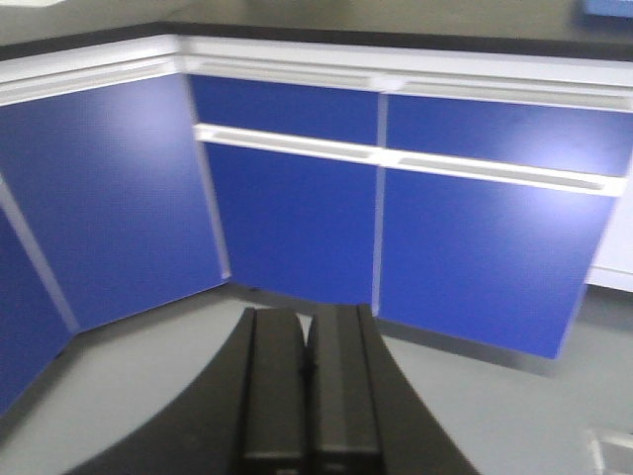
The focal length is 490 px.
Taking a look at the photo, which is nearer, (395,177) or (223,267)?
(395,177)

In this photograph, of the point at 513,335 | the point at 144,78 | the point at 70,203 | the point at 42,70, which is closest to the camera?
the point at 42,70

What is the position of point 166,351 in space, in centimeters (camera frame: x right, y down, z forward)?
(-34.0, 32.9, 119.9)

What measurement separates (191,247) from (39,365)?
405mm

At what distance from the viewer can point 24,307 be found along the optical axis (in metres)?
0.995

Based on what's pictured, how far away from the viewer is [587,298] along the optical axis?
130.3cm

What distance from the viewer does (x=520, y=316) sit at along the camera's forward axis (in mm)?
1002

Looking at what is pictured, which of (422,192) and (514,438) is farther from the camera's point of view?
(514,438)

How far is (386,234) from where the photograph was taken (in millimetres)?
995

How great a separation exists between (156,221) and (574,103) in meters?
0.818

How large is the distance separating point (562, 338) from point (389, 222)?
43.1 centimetres

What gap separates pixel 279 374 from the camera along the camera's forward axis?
0.302 ft

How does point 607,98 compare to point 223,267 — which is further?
point 223,267

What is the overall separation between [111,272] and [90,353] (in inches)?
10.64

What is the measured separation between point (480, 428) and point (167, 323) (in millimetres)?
782

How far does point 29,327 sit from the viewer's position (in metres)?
1.017

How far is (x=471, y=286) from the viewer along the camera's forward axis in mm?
1002

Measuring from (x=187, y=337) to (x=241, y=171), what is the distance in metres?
0.477

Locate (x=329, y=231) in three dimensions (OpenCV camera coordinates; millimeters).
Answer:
(53, 29, 1043)

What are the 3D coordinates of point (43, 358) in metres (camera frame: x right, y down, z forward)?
(-0.571, 0.307, 1.069)

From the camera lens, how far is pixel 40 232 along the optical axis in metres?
0.966

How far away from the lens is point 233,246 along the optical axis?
1.178 m

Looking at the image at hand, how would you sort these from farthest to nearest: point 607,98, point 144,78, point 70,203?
point 70,203, point 144,78, point 607,98
